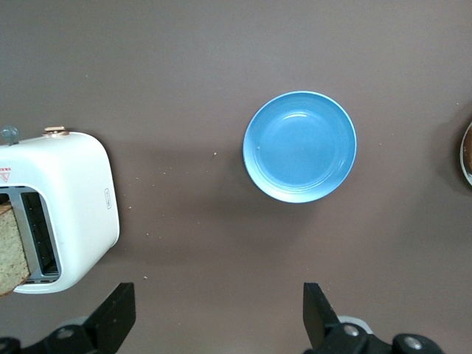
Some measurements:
1. The toaster stays put; if you carried the blue plate at column 300, row 144 there, would you move it right or left across the image?
Left.
2. Say the robot moves its gripper 20 cm forward in the direction it's pointing. Would the fingertips end up past where they'd be level with the blue plate at column 300, row 144? True or false?
False.
